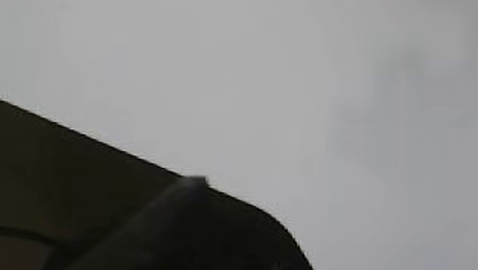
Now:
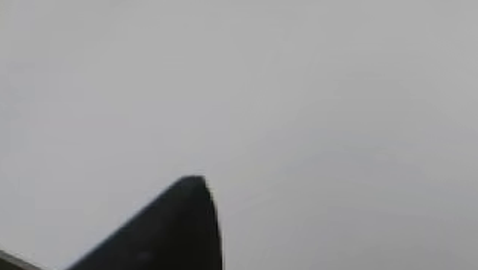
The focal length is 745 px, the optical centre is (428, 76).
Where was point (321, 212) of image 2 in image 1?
[394, 92]
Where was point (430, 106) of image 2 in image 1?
out of view
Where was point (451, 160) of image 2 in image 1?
out of view
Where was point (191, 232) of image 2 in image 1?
on the gripper
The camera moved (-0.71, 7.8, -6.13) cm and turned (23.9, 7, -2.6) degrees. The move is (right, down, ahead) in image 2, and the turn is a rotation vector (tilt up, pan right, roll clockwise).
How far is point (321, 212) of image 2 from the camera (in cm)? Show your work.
In image 1: (394, 92)
Lens distortion: small
Without the rotation = (394, 92) rotated by (-23.9, -7, 2.6) degrees = (283, 424)
Parallax in y = 424 - 212 = 212 px
Pixels from centre = 424 - 76 = 348 px
Depth = (focal length · move down - pixels from centre · move ahead) / parallax = (745 · 7.8 - 348 · (-6.13)) / 212 = (5811 - (-2133.24)) / 212 = 7944.24 / 212 = 37.5 cm
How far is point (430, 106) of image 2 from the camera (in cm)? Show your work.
In image 1: out of view, so can't triangulate
Depth ≈ 41.5 cm
